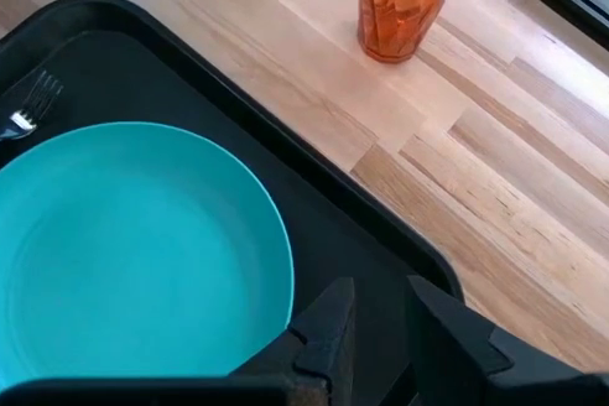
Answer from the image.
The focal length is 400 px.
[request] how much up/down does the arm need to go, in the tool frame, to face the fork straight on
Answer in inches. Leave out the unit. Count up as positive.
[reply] +0.6
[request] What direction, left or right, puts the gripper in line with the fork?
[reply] left
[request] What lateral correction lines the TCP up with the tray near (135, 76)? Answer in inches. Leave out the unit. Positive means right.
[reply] -7.9
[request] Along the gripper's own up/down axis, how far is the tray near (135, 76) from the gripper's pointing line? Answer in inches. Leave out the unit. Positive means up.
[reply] +2.1
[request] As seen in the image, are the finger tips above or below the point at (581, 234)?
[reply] below
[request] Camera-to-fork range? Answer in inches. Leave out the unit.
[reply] 13.2
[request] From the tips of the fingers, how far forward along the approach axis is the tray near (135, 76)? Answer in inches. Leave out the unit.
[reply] 11.3
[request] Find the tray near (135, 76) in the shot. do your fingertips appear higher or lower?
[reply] lower
